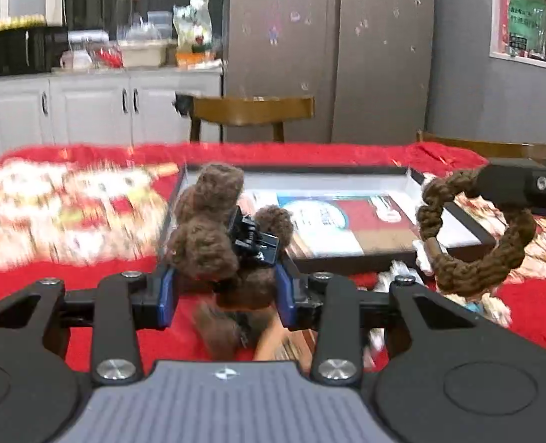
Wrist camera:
The picture puts the surface at (237, 313) at a depth of 26.5 centimeters.
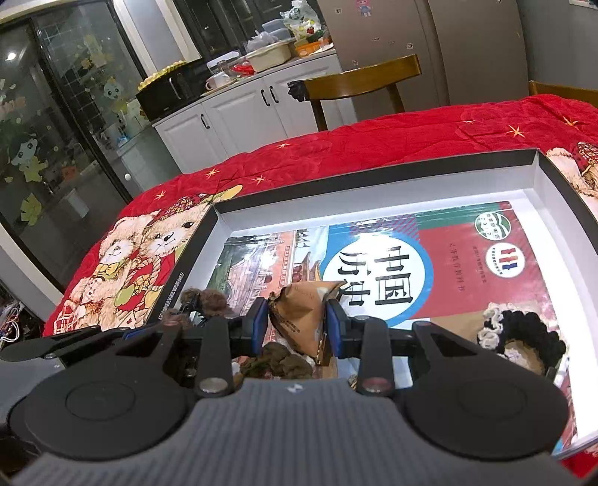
The picture puts the surface at (480, 242) at a depth of 16.8 centimeters.
